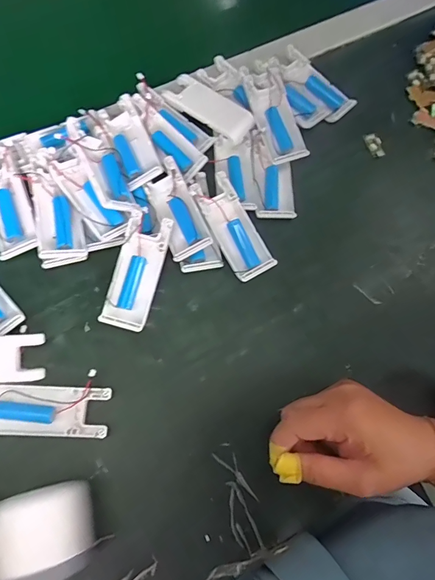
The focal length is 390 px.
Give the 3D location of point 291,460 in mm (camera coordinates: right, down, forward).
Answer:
(54, 125, 283)

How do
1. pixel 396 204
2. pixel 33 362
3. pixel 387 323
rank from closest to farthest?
pixel 33 362 < pixel 387 323 < pixel 396 204

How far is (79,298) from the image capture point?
357mm

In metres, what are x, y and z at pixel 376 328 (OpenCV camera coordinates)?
(0.153, 0.037, 0.371)

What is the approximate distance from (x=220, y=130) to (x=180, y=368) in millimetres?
250

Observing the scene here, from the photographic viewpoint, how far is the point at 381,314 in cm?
37.4

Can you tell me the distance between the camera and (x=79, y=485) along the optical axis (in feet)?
0.943

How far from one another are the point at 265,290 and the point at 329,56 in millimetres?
324

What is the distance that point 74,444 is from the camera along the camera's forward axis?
314 mm

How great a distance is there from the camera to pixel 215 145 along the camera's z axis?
0.411m

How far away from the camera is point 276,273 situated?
0.374 m

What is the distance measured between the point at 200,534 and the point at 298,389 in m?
0.141

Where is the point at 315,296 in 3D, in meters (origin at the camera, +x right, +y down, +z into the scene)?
(0.095, 0.006, 0.376)

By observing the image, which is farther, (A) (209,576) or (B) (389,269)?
(B) (389,269)

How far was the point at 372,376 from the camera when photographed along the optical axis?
1.169 ft

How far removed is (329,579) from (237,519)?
7.7 cm

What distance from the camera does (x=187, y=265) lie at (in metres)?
0.365

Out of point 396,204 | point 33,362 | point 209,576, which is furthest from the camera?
point 396,204

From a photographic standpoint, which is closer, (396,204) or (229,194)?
(229,194)

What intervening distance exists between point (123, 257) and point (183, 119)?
0.175 m

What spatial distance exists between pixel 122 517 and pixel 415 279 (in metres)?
0.342

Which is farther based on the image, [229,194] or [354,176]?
[354,176]

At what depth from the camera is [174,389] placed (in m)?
0.339
